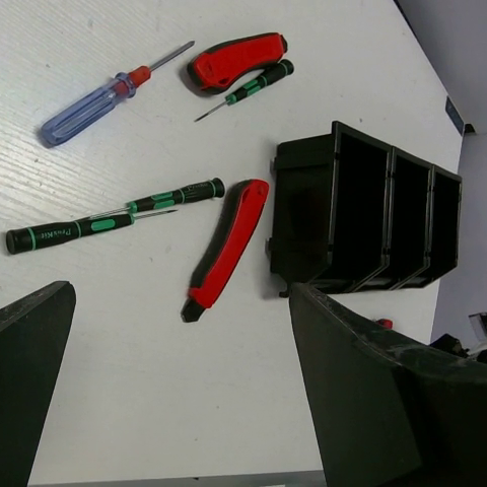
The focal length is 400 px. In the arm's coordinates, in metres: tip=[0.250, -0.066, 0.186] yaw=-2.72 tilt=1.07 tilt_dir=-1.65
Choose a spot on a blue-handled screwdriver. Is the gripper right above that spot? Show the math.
Blue-handled screwdriver: pixel (70, 122)
Where the gripper would land: (24, 269)
Gap right in the image ≈ 0.025 m
Gap up in the image ≈ 0.105 m
Image right, in the arm's axes = (cos(yaw), sin(yaw)) = (cos(-2.72), sin(-2.72)) = (-0.912, -0.409)
Image up, in the arm's axes = (-sin(yaw), cos(yaw)) = (0.409, -0.912)
Move = gap right * image right + gap up * image up = 0.025 * (-0.912, -0.409) + 0.105 * (0.409, -0.912) = (0.020, -0.106) m
New position = tip + move = (0.250, -0.066) + (0.020, -0.106) = (0.270, -0.172) m
Distance to move = sqrt(0.020^2 + (-0.106)^2) = 0.108 m
Lined up (within 0.02 m)? 0.108 >= 0.02, so no
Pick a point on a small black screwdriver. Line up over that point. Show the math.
Small black screwdriver: pixel (26, 238)
Where the gripper would land: (24, 269)
Gap right in the image ≈ -0.004 m
Gap up in the image ≈ 0.021 m
Image right, in the arm's axes = (cos(yaw), sin(yaw)) = (cos(-2.72), sin(-2.72)) = (-0.912, -0.409)
Image up, in the arm's axes = (-sin(yaw), cos(yaw)) = (0.409, -0.912)
Move = gap right * image right + gap up * image up = -0.004 * (-0.912, -0.409) + 0.021 * (0.409, -0.912) = (0.012, -0.018) m
New position = tip + move = (0.250, -0.066) + (0.012, -0.018) = (0.262, -0.084) m
Distance to move = sqrt(0.012^2 + (-0.018)^2) = 0.022 m
Lined up before the move (within 0.02 m)? 0.022 >= 0.02, so no
